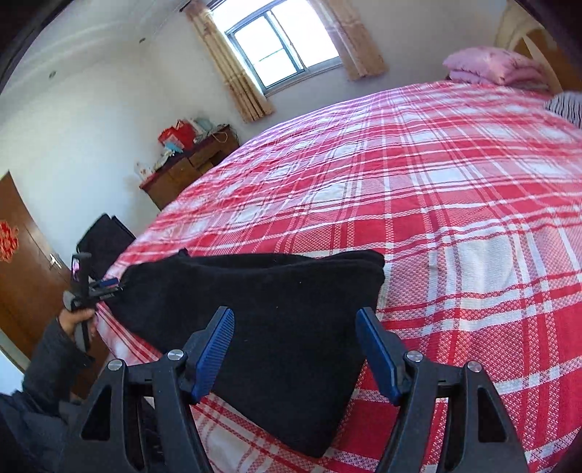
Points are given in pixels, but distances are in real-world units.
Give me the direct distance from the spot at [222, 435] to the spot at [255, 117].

2.613 m

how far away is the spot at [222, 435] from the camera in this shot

0.129 m

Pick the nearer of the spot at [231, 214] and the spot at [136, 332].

the spot at [136, 332]

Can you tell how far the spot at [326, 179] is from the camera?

0.352 m

